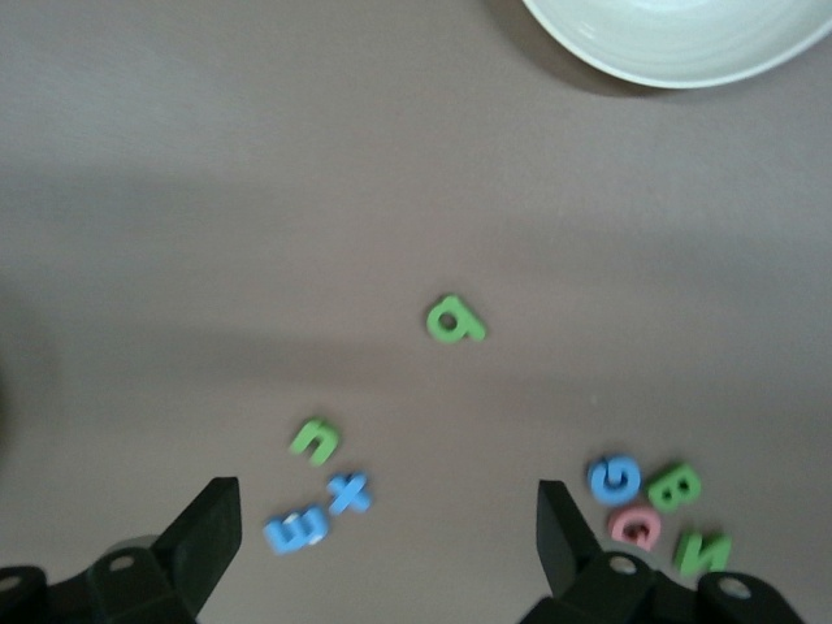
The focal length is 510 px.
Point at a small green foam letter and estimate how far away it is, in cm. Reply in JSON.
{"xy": [316, 429], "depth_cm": 30.4}
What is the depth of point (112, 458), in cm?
31.4
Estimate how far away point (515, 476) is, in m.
0.323
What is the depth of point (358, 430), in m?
0.312
